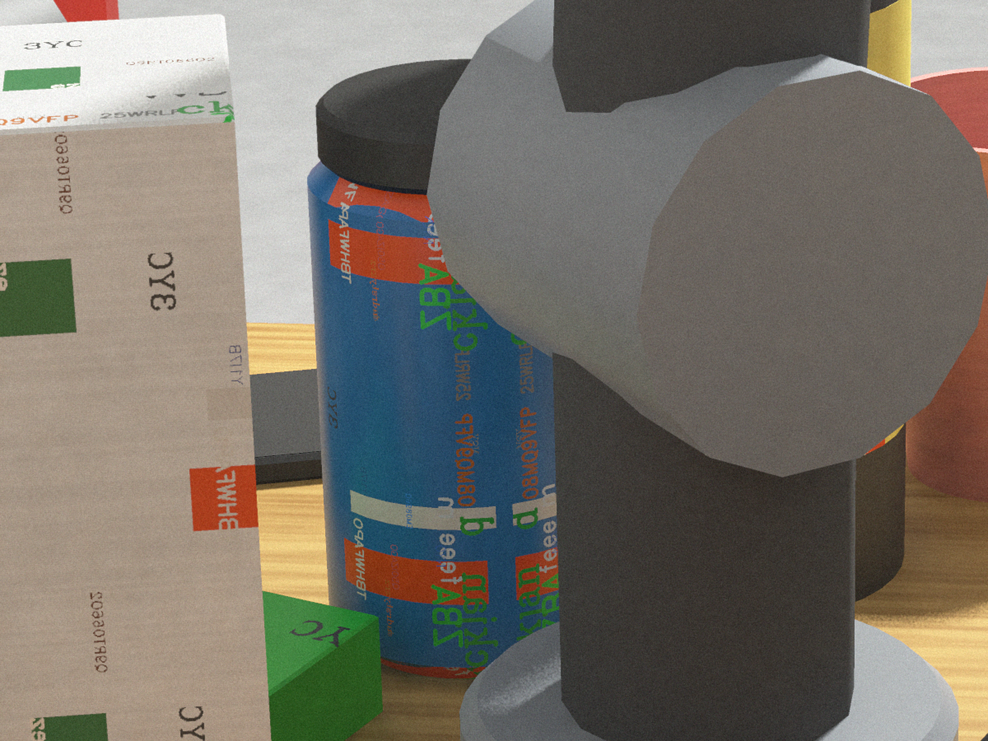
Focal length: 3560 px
- Assess if the point at x=115, y=367 is at a larger distance from the camera than the point at x=720, y=594.
- no
- What's the camera's distance to the point at x=397, y=60 in centimetres? A rough figure will do. Use a full sentence.
- The distance between the lens and the point at x=397, y=60 is 465cm.
- Next, the distance between the point at x=115, y=367 and the point at x=98, y=3. In centimetres, please. A rough figure will do. Use a full sentence.
- The Euclidean distance from the point at x=115, y=367 to the point at x=98, y=3 measures 225cm.
- How far back from the lens is the point at x=934, y=113 in centimetres? A rough figure will do. Use a full sentence.
- In this image, the depth of the point at x=934, y=113 is roughly 71cm.
